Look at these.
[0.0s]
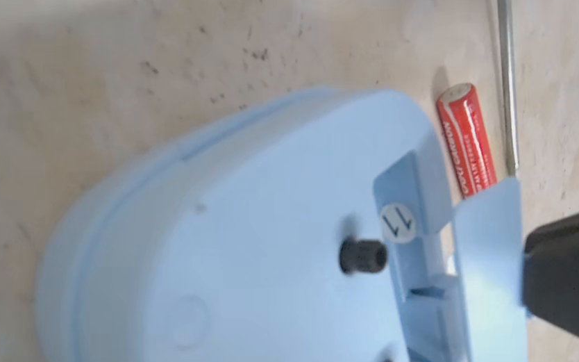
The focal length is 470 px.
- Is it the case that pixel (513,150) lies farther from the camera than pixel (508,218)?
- Yes.
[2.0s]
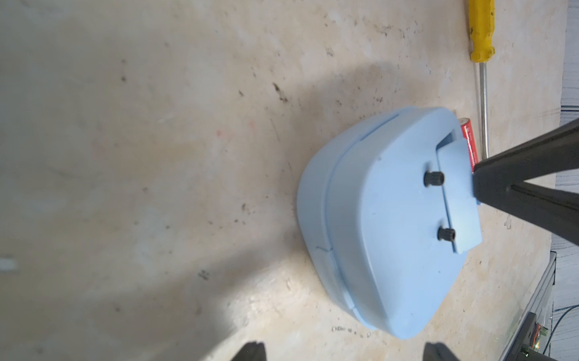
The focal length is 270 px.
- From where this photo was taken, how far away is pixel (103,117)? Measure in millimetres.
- 82 mm.
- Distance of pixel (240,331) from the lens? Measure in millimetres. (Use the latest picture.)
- 106 mm.
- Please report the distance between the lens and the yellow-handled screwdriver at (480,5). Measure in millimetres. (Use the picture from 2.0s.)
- 182 mm.
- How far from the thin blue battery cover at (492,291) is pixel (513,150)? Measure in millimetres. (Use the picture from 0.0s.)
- 159 mm.
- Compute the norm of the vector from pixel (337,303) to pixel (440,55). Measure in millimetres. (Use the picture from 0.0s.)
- 131 mm.
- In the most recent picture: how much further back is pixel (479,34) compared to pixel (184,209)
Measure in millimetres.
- 93 mm.
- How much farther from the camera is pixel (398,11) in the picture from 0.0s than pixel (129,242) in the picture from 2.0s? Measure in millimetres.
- 77 mm.
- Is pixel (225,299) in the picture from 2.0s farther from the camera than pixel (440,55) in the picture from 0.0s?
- No.
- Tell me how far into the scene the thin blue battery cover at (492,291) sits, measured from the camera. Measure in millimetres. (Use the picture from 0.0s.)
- 90 mm.
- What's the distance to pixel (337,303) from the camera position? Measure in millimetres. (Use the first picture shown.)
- 77 mm.
